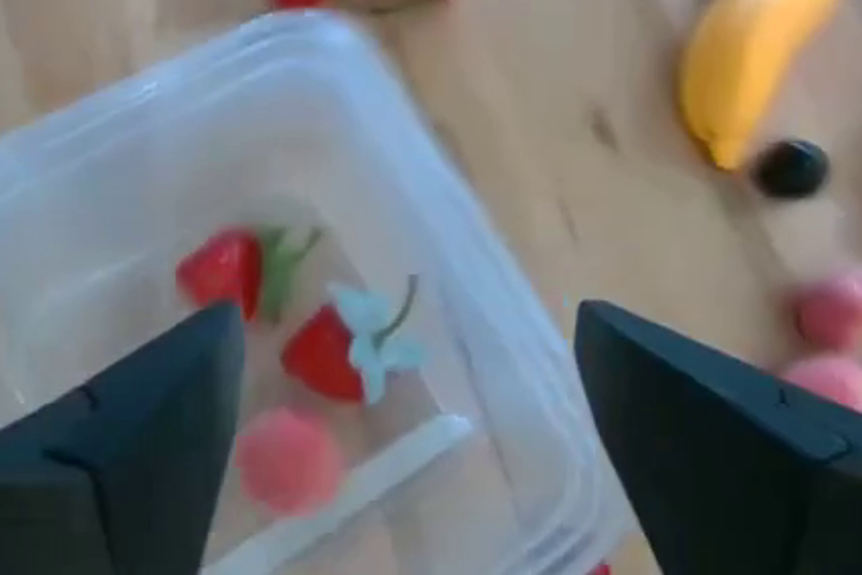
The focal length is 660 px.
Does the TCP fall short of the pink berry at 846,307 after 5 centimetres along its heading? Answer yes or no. yes
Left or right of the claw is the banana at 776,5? right
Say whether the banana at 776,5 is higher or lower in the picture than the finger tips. higher
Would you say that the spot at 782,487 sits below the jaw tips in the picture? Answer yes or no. yes
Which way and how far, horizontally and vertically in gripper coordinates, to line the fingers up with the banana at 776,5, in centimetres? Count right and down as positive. [14.7, -4.3]
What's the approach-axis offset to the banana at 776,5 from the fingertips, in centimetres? 16.8
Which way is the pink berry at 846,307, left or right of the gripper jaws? right
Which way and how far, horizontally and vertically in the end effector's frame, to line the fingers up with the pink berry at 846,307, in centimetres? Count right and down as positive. [16.0, 5.7]
